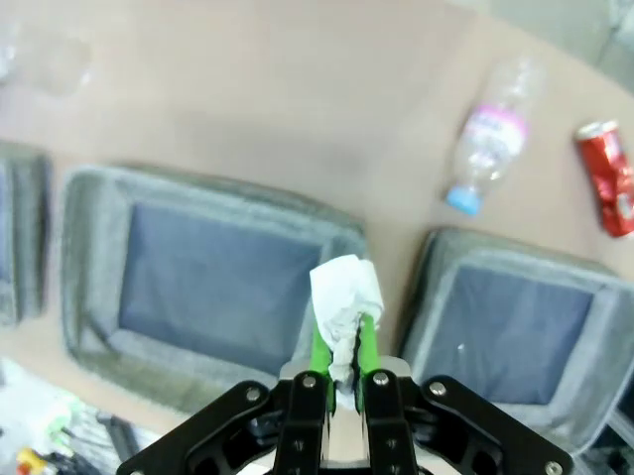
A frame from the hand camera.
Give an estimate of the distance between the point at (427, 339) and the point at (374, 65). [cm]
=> Approximately 26 cm.
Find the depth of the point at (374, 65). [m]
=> Approximately 0.33 m.
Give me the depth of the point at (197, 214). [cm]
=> Approximately 35 cm.
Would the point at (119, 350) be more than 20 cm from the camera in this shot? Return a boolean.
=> True
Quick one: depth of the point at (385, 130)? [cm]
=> Approximately 34 cm.
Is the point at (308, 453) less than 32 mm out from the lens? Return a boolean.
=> False
